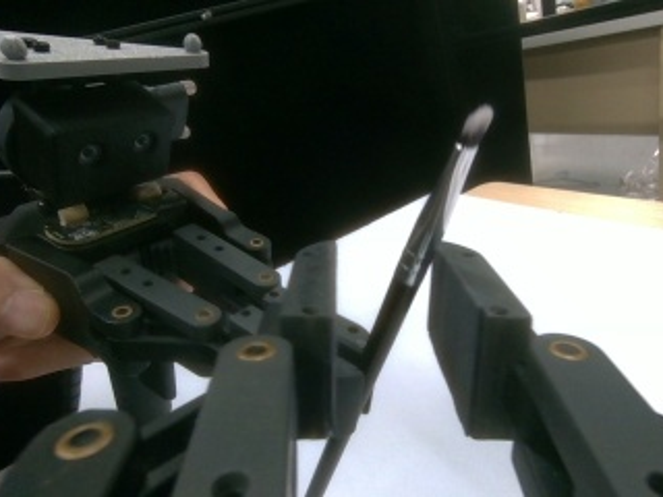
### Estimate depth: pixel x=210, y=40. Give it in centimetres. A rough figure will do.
Depth: 113 cm.

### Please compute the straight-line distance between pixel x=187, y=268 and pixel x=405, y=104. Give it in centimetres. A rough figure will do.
Around 135 cm, point to point.

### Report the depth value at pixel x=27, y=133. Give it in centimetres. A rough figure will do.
It's 14 cm away.

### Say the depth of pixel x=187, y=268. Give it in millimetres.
170 mm.

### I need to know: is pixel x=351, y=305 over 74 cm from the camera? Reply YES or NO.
NO

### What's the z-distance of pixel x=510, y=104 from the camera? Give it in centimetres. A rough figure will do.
The camera is 128 cm from pixel x=510, y=104.

